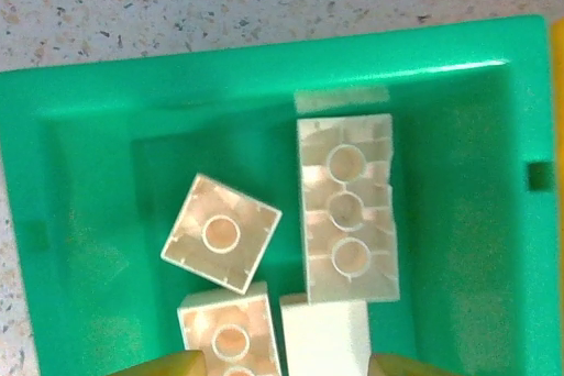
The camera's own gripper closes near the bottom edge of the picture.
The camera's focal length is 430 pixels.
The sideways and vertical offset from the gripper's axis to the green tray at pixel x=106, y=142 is 52 mm to the left and 36 mm up.
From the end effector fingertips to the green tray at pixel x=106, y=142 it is 82 mm.
